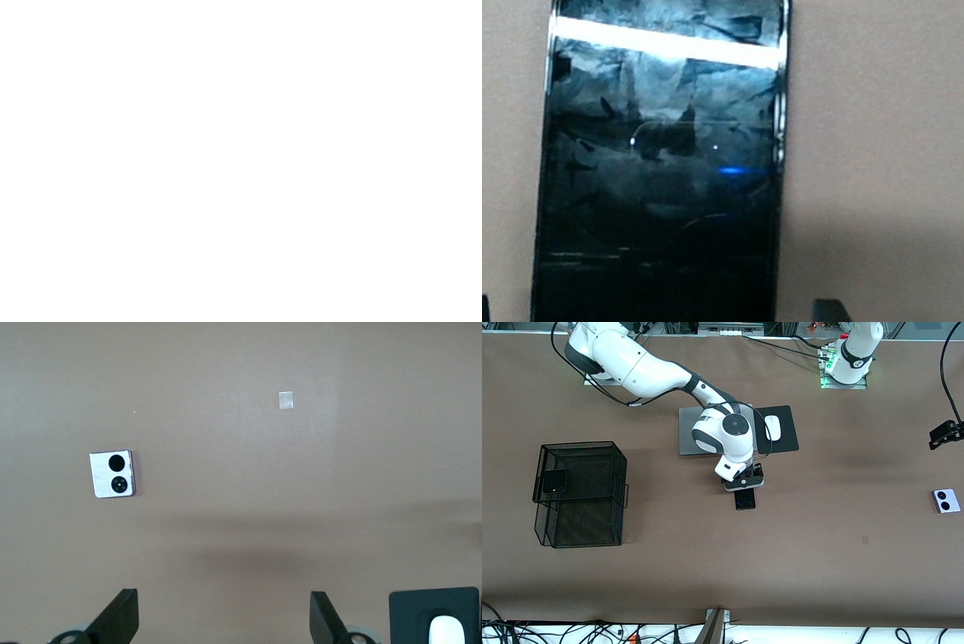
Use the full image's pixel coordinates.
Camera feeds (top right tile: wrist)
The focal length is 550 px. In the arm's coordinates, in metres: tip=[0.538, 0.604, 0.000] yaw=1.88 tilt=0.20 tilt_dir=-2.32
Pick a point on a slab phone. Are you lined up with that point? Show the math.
Slab phone: at (658, 224)
Spot straight below the gripper: (656, 312)
Error right in the picture ≈ 0.002 m
Error up in the picture ≈ 0.026 m
Picture right, in the arm's axes = (cos(yaw), sin(yaw)) = (cos(1.88), sin(1.88)) = (-0.304, 0.953)
Picture up, in the arm's axes = (-sin(yaw), cos(yaw)) = (-0.953, -0.304)
Move = error right × picture right + error up × picture up = 0.002 × (-0.304, 0.953) + 0.026 × (-0.953, -0.304) = (-0.025, -0.006) m
New position = tip + move = (0.538, 0.604) + (-0.025, -0.006) = (0.513, 0.598) m
Length of the move = √((-0.025)² + (-0.006)²) = 0.026 m
Lined up (within 0.02 m)? 0.026 ≥ 0.02, so no
